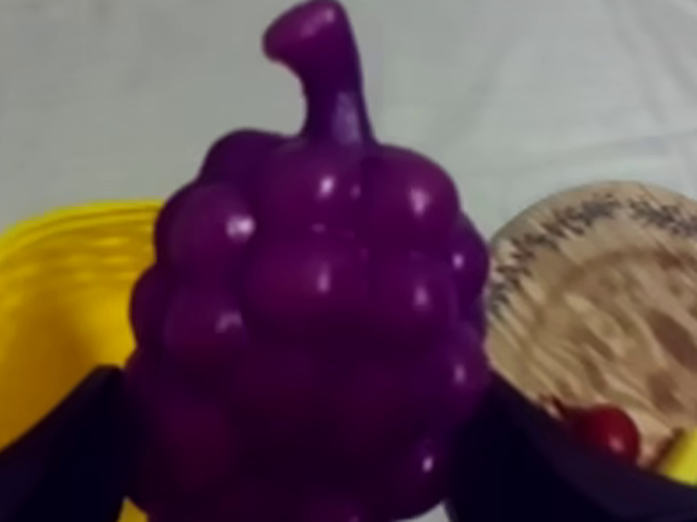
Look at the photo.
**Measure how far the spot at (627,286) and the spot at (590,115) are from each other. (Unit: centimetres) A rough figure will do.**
14

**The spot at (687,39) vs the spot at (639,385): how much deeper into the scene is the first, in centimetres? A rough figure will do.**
12

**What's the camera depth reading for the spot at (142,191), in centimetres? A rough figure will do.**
43

